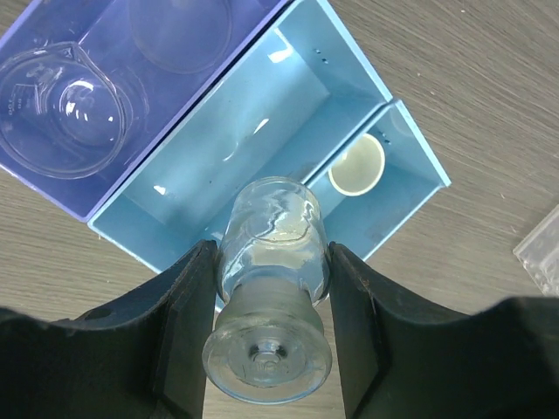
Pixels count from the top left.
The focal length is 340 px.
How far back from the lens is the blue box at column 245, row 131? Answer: 25.2 cm.
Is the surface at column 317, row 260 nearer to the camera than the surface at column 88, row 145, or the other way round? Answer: The surface at column 317, row 260.
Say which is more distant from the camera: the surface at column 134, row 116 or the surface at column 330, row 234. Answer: The surface at column 330, row 234.
